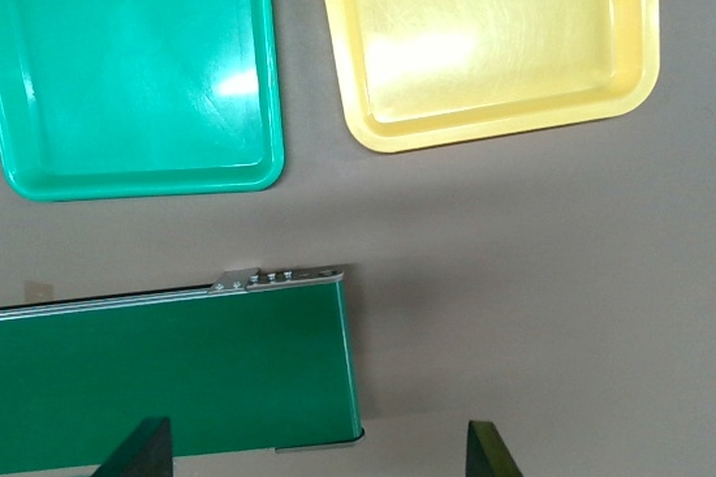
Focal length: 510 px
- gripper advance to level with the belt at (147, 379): 10.8in
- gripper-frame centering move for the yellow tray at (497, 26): Right: 5.3in, then up: 8.7in
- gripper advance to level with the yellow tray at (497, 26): 11.7in
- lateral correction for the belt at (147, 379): Left
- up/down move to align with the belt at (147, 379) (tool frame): Down: 3.4in
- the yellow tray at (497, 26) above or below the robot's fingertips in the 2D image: Above
